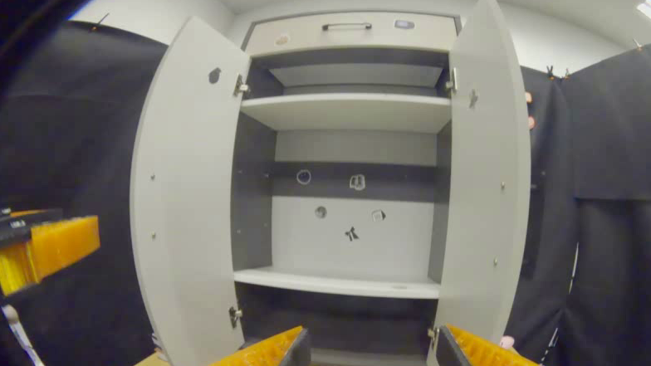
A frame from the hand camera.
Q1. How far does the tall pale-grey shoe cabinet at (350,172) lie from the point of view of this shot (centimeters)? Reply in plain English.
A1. The tall pale-grey shoe cabinet at (350,172) has a depth from the camera of 72.0 cm.

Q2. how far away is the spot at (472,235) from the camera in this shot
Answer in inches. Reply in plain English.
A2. The spot at (472,235) lies at roughly 12.8 in from the camera.

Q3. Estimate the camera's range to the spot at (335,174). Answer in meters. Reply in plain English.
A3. Relative to the camera, the spot at (335,174) sits at a depth of 0.728 m.

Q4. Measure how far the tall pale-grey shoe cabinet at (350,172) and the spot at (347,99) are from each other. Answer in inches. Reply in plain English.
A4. Measured point to point, the tall pale-grey shoe cabinet at (350,172) and the spot at (347,99) are 10.1 in apart.

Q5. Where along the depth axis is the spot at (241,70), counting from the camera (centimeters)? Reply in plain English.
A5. The z-distance from the camera to the spot at (241,70) is 56.6 cm.

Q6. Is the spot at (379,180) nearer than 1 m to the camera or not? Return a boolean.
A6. True

